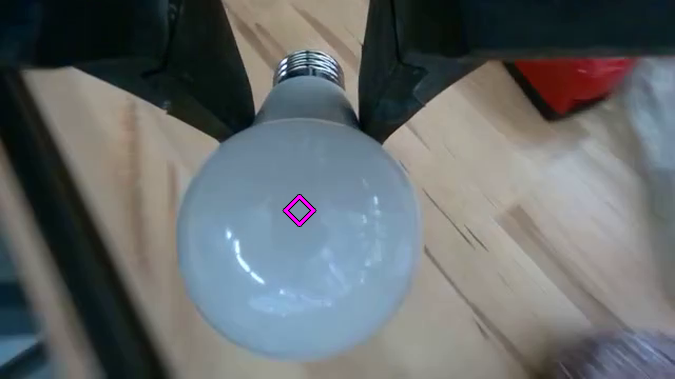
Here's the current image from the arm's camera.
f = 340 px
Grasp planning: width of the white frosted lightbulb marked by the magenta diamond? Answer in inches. 2.1
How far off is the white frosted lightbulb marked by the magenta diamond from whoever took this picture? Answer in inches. 2.7
